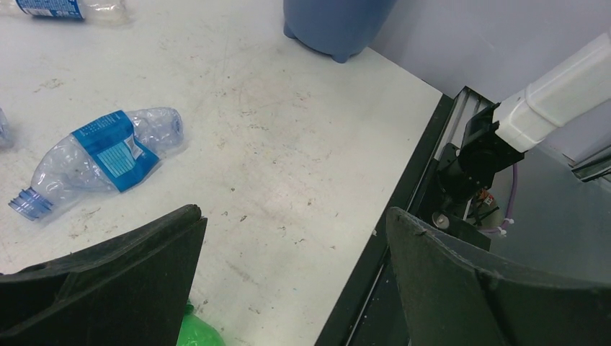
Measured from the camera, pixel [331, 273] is 15.7 in away.
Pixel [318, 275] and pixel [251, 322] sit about 3.9 in from each other.
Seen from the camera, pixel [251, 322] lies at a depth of 13.6 in.
